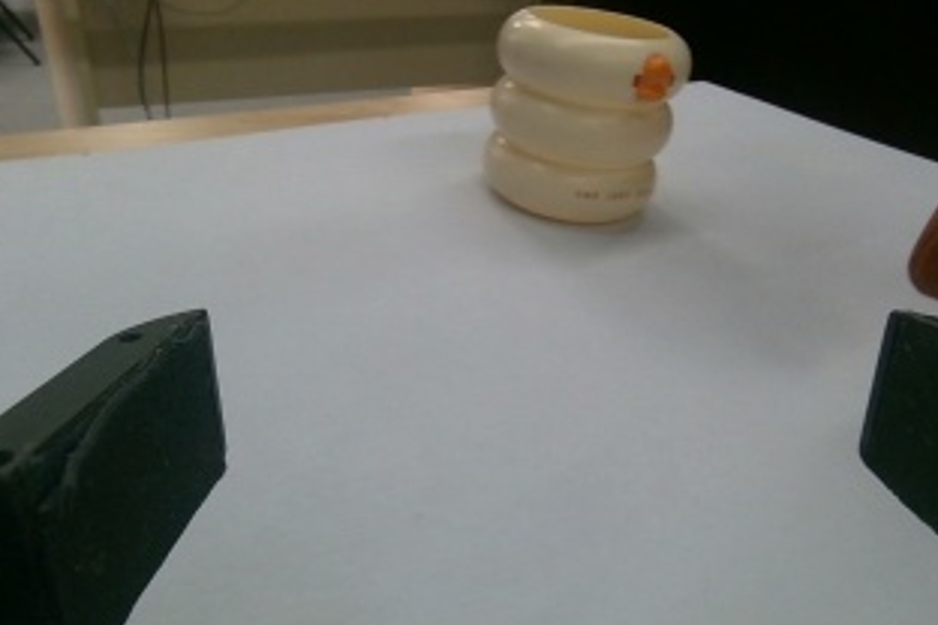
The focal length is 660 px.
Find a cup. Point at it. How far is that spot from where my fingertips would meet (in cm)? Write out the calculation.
Where the fingertips would meet: at (530, 333), depth ≈ 11.2 cm
Cup: at (596, 64), depth ≈ 31.6 cm
Forward = object depth - fingertip depth = 31.6 - 11.2 = 20.4 cm
Right of the fingertips ≈ 5.0 cm
Down from the fingertips ≈ -12.7 cm
Straight-line distance = sqrt(forward^2 + right^2 + down^2) = sqrt(20.4^2 + 5.0^2 + (-12.7)^2) = 24.5 cm
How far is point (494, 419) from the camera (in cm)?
23.1
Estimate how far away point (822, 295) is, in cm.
33.5
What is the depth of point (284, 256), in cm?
30.5
